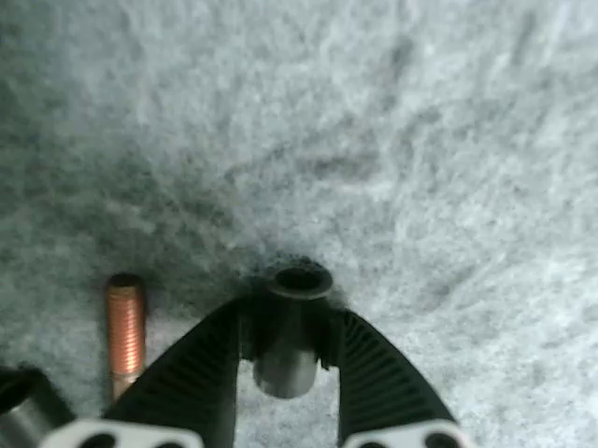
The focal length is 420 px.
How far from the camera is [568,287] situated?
10.8cm

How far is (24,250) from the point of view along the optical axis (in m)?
0.10

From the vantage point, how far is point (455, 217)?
0.10m

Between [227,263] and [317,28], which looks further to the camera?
[227,263]

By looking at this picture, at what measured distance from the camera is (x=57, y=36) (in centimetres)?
7.6

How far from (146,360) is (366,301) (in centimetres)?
6.3

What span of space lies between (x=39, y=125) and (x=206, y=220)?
0.04 metres

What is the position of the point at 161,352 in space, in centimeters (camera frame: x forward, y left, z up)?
(11.4, 4.0, -3.5)

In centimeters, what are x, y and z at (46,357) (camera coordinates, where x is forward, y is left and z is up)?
(11.3, 7.1, -3.6)

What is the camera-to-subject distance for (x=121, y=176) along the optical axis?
0.09 metres

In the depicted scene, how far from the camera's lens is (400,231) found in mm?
97

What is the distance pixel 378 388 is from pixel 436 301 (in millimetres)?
32

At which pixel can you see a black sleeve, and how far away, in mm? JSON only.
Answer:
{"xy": [285, 358], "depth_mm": 99}

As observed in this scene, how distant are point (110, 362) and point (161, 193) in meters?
0.05

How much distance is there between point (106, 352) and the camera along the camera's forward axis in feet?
0.37

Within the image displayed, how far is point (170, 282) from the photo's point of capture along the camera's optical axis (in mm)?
103

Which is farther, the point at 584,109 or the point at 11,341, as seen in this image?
the point at 11,341

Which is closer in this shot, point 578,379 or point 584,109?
point 584,109
